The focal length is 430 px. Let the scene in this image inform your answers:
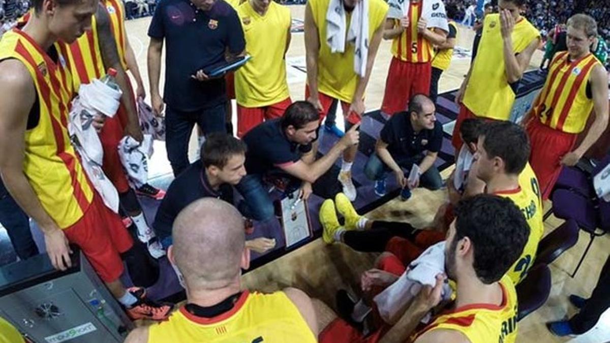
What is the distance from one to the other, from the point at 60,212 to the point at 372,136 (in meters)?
3.25

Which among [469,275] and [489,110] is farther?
[489,110]

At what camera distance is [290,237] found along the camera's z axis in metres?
2.87

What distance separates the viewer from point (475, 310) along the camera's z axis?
55.8 inches

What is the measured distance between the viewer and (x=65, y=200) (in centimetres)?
178

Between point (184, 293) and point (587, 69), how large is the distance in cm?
294

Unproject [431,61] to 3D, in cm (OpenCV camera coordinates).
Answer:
(116, -101, 397)

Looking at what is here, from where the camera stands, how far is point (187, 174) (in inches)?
93.4

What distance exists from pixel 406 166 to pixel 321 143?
1.07 metres

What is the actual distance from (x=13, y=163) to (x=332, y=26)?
202 centimetres

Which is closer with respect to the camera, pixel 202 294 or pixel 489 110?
pixel 202 294

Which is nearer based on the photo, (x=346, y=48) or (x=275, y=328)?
(x=275, y=328)

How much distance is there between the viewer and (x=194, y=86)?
9.34 ft

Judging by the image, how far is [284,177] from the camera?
10.0 feet

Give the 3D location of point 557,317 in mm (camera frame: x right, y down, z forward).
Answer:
(1574, 908, 2699)

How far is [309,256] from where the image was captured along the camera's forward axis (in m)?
2.99

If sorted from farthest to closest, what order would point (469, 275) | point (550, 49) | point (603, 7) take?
point (603, 7), point (550, 49), point (469, 275)

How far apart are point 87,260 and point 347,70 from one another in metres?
2.08

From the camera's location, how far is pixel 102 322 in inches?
84.0

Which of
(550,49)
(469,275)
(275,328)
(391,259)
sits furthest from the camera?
(550,49)

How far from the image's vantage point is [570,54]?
291 centimetres

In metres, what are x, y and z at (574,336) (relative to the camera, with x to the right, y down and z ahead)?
(1.61, 0.98, 2.58)

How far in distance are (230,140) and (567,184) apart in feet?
8.47
